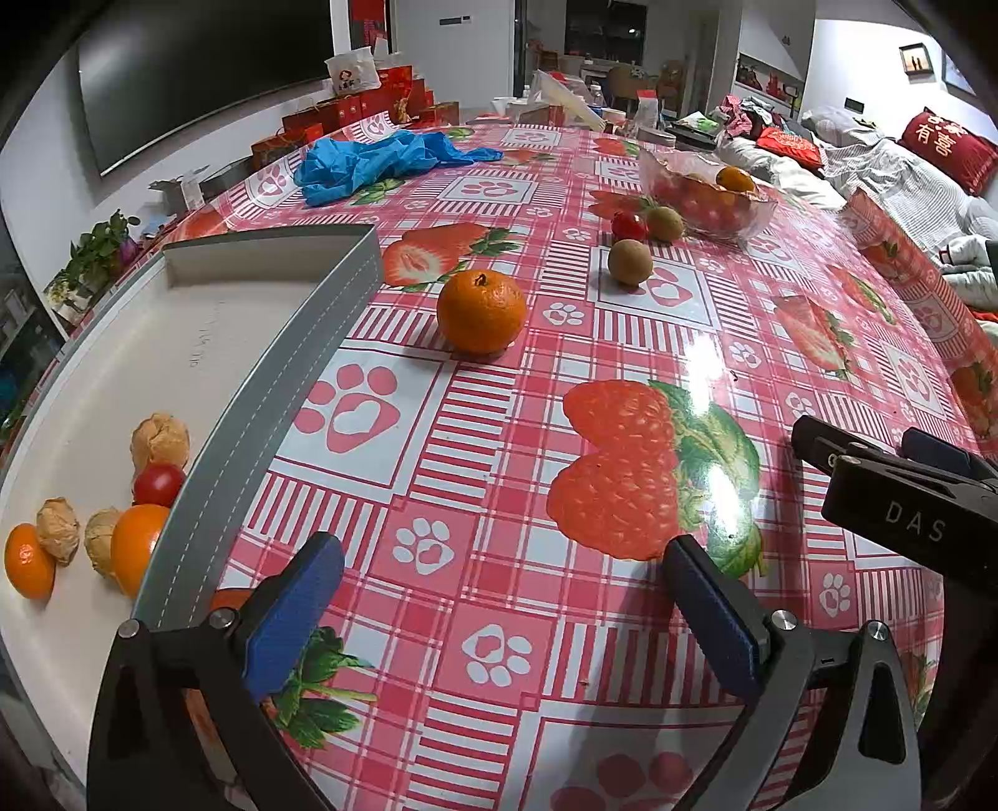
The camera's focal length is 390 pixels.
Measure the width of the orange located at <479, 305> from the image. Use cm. 3.6
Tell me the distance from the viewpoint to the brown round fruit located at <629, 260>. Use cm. 18.4
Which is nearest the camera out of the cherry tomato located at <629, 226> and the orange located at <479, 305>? orange
